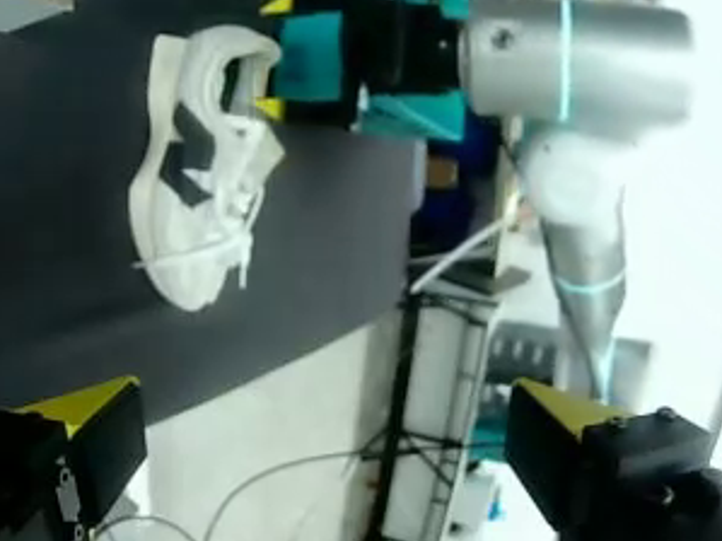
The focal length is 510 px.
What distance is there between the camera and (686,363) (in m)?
2.845

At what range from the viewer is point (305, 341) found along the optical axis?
84.7cm

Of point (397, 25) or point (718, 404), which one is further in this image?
point (718, 404)

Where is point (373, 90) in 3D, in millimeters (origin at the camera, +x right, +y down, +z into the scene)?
(11, -146, 398)

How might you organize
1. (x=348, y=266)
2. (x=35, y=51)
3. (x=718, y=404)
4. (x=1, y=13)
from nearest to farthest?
(x=1, y=13)
(x=35, y=51)
(x=348, y=266)
(x=718, y=404)

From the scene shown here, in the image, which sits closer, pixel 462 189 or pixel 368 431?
pixel 462 189

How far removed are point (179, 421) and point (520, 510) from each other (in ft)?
8.509

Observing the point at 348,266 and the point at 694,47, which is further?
the point at 348,266

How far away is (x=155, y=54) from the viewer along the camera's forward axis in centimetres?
44.1

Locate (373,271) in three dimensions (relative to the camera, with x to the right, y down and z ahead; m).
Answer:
(0.025, 0.003, 1.057)

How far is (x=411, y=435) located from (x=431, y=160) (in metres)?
2.079

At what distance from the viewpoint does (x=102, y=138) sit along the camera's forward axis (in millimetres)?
412

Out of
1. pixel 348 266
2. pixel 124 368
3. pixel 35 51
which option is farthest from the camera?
pixel 348 266

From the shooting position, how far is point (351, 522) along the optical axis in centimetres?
358.7

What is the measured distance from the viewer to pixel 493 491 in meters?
3.199

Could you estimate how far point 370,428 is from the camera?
350.5 cm

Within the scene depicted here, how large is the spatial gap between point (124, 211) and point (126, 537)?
1025 mm

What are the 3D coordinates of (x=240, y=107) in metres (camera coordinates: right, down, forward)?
(-0.123, -0.165, 0.491)

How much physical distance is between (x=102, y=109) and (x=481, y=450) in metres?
3.135

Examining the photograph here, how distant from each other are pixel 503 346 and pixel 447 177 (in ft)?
3.504

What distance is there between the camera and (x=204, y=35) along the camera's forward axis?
0.425 metres

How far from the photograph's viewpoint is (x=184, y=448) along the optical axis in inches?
67.89

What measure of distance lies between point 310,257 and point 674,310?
9.690ft
